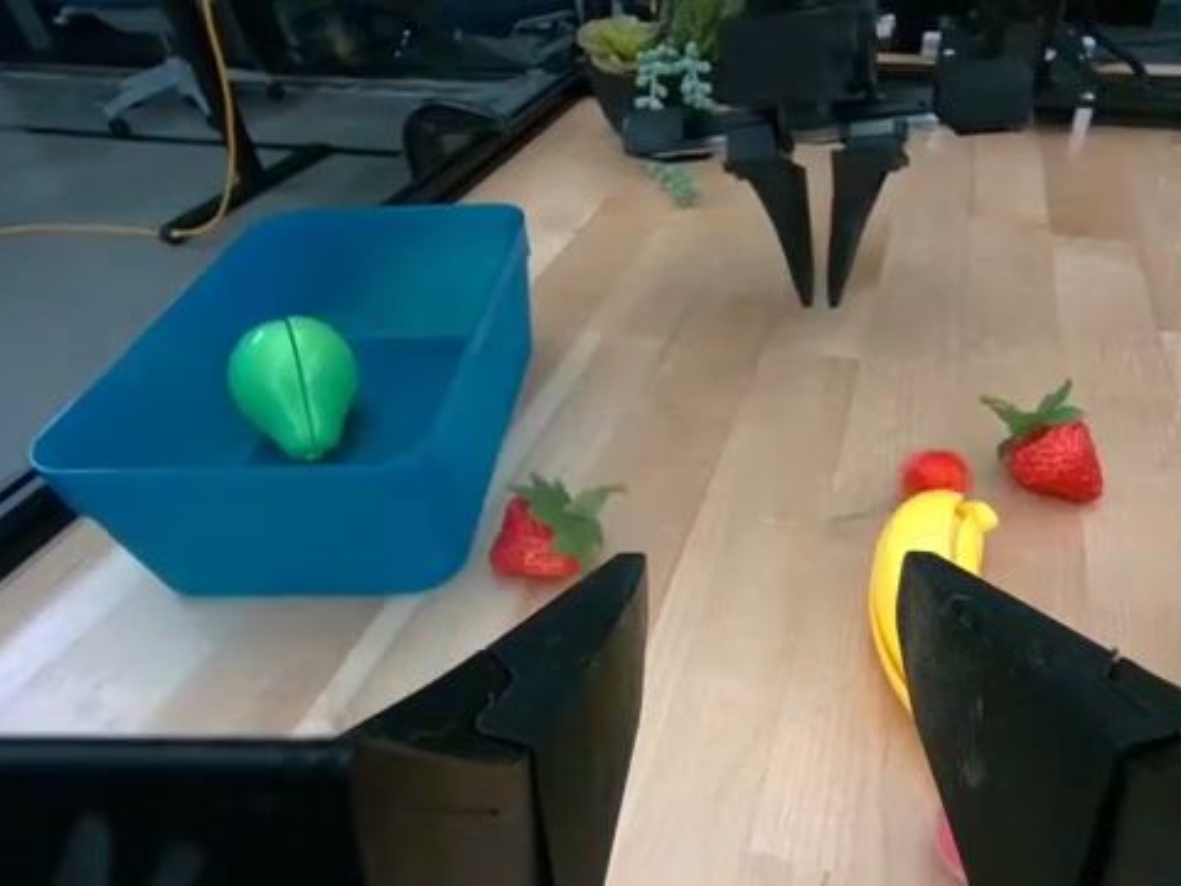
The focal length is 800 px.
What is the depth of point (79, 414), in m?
0.252
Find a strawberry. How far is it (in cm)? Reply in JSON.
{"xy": [1046, 451], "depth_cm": 29.5}
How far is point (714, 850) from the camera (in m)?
0.204
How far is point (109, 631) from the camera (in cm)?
26.9
